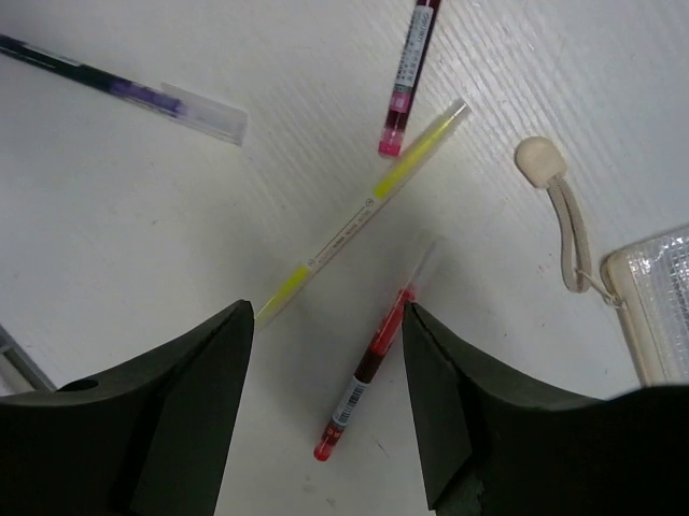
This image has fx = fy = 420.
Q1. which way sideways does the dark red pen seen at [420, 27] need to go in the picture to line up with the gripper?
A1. Left

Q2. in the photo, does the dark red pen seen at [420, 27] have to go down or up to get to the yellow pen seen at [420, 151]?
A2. Down

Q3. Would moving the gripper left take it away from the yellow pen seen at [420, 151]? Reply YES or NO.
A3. YES

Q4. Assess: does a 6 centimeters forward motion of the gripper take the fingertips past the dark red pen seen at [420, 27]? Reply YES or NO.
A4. NO

